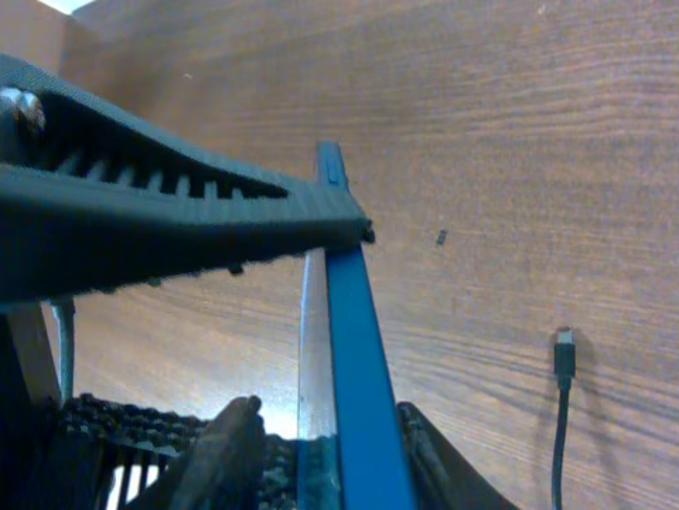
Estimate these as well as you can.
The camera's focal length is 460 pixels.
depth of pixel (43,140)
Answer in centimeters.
8.2 centimeters.

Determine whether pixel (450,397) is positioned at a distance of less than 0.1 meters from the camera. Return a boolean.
False

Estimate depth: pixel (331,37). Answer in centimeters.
39.8 centimeters.

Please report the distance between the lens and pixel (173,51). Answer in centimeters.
54.9 centimeters.

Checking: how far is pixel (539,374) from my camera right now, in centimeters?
26.5 centimeters.

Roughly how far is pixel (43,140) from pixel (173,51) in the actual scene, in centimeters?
53.9 centimeters.

